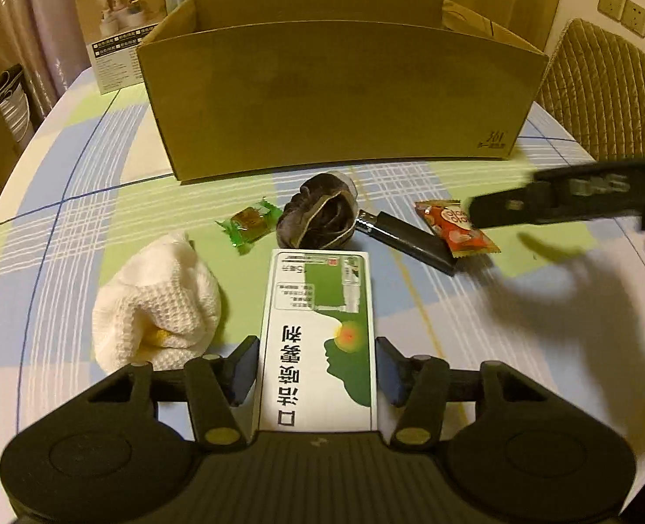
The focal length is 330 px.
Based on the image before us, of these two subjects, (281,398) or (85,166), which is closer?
(281,398)

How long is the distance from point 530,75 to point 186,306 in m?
0.325

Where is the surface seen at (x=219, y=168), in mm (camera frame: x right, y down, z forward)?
(-87, -79, 259)

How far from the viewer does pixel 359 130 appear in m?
0.253

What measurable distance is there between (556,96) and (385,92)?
84.4 cm

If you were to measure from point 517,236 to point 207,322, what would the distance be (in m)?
0.248

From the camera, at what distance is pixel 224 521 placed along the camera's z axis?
3.7 cm

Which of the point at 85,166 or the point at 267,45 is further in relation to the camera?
the point at 85,166

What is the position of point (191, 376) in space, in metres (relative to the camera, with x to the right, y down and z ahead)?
(-0.038, 0.033, 0.086)

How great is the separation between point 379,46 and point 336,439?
229 millimetres

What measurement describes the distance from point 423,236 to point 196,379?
0.183 metres

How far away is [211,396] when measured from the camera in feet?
0.249

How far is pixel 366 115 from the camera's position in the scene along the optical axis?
24.0 cm

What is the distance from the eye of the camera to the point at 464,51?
0.640ft

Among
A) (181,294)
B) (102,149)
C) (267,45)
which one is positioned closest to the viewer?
(181,294)

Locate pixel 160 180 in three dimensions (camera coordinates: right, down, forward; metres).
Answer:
(-0.148, -0.075, 0.266)

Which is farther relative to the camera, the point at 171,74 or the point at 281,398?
the point at 171,74

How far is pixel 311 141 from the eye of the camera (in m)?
0.255

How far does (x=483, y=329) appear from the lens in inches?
7.60

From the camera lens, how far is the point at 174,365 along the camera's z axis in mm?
155

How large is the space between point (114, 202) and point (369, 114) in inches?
9.25

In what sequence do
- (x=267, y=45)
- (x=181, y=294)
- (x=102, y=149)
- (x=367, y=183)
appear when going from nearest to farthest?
(x=181, y=294)
(x=267, y=45)
(x=367, y=183)
(x=102, y=149)

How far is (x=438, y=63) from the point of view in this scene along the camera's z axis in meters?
0.204
